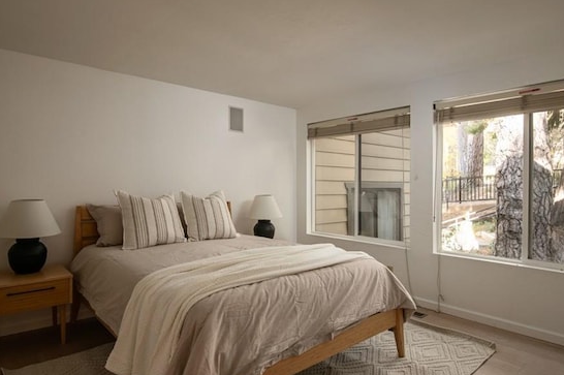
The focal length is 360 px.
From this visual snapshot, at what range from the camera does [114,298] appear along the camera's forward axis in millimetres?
2249

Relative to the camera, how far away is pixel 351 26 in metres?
2.44

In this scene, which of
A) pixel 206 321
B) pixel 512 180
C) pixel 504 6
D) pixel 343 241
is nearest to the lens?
pixel 206 321

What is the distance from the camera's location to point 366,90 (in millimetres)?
4082

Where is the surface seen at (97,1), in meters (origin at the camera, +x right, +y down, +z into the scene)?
(-1.10, -1.11, 2.13)

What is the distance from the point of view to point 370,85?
12.7ft

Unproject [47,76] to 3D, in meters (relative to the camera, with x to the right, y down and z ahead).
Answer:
(-2.01, -0.94, 3.04)

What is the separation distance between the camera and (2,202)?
9.30 ft

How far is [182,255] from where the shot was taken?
8.60 feet

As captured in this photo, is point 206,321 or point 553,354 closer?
point 206,321

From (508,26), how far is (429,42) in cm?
51

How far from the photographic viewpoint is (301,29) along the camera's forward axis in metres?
2.49

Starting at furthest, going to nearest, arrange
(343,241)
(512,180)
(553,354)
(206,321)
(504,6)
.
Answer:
(343,241) > (512,180) > (553,354) > (504,6) > (206,321)

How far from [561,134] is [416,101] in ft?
4.11

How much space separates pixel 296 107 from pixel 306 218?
5.02 feet

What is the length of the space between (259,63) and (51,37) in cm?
160

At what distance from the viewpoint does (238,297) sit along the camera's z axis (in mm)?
1739

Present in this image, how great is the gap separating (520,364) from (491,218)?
4.36 feet

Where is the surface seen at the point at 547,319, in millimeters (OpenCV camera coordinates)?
(2128, 1059, 2865)

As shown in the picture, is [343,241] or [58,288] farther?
[343,241]

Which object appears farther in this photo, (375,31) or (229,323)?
(375,31)

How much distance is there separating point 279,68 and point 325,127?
1.52 metres

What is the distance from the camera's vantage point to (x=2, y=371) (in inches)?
88.7
